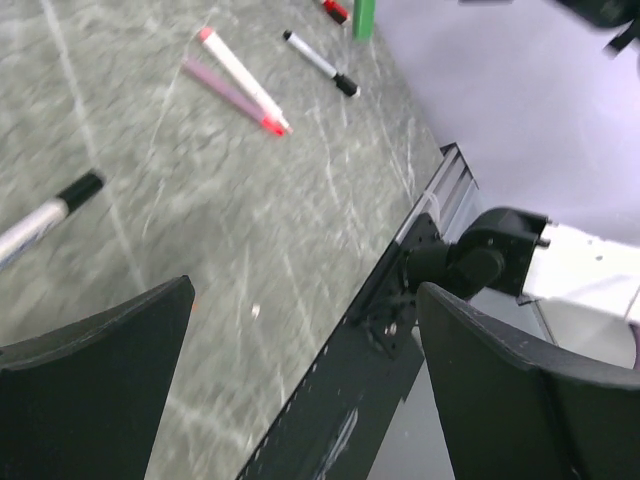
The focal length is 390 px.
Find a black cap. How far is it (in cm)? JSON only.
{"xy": [90, 184], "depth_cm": 23.7}
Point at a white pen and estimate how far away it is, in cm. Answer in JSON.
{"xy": [210, 39], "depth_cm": 32.2}
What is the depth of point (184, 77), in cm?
30.7
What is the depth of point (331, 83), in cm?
44.3
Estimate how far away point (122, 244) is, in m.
0.251
